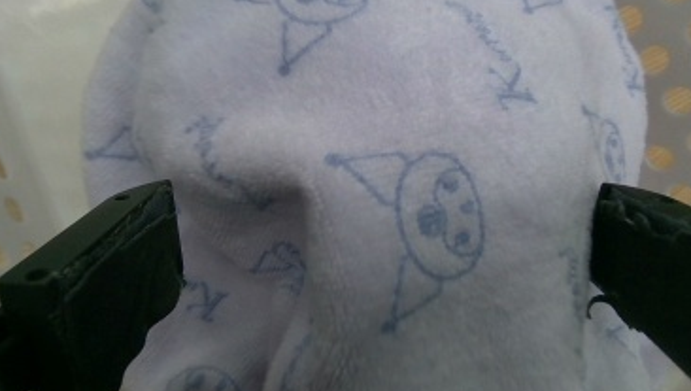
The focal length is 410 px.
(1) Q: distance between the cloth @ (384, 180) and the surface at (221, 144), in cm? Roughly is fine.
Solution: Around 3cm, point to point.
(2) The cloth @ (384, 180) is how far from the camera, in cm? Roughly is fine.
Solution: 6cm from the camera.
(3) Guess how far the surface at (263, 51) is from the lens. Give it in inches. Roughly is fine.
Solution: Depth: 3in.
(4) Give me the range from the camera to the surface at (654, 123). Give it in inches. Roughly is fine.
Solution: I'd say 5in.
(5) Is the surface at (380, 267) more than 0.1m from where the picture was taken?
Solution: no
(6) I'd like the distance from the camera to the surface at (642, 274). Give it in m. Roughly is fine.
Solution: Estimated at 0.07m.
